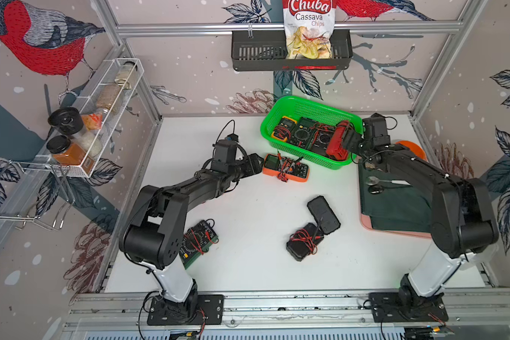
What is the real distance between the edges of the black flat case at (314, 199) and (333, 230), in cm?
11.4
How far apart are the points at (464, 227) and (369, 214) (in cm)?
44.7
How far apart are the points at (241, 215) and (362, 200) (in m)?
0.419
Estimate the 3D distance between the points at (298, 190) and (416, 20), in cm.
74.2
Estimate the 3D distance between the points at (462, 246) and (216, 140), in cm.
59.8
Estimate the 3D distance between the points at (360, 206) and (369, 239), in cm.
10.9
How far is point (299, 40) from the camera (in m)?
0.869
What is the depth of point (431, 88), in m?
1.141
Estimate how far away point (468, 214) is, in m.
0.516
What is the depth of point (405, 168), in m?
0.626
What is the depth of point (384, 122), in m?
0.748
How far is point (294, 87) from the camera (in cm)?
119.6
